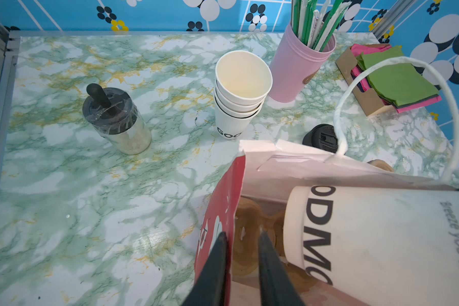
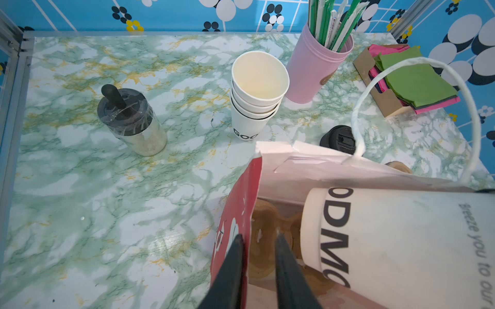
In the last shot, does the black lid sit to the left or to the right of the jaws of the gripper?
right

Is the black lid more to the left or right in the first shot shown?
right

